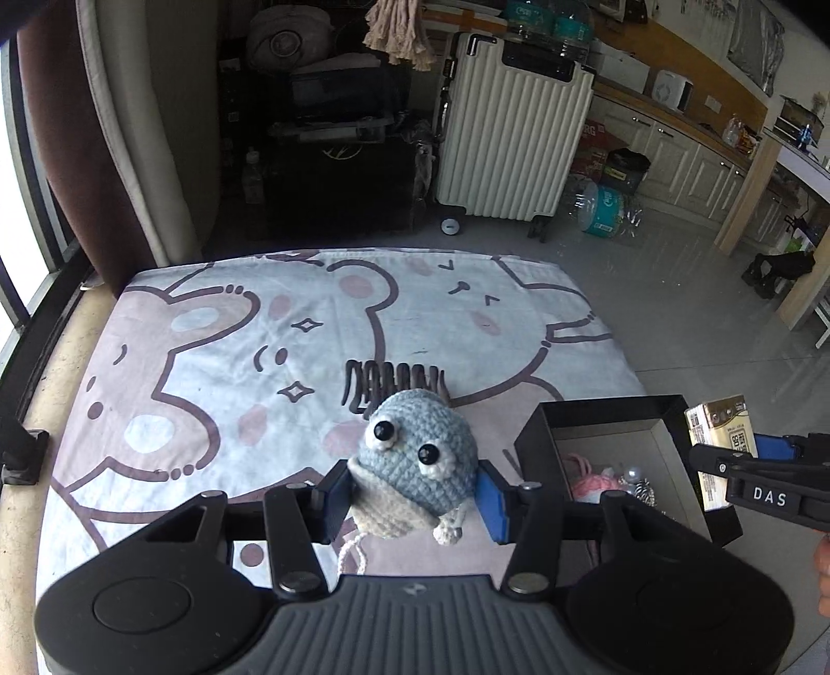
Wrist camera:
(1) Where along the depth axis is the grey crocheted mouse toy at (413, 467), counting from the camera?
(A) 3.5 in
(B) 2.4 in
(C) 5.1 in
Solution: (C) 5.1 in
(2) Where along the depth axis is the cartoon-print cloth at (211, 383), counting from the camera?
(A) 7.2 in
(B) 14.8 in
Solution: (B) 14.8 in
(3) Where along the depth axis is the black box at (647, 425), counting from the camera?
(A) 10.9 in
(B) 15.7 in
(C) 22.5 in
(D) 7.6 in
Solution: (B) 15.7 in
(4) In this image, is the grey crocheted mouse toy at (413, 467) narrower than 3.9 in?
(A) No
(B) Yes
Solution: (B) Yes
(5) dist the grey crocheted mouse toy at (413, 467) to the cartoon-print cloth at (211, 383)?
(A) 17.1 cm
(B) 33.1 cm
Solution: (B) 33.1 cm
